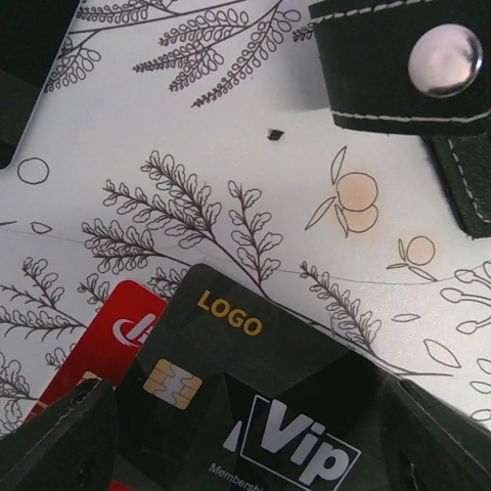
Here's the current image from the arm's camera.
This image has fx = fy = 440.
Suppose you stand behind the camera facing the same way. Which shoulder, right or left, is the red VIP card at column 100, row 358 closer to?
left

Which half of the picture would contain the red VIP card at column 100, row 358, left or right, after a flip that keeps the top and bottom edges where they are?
right

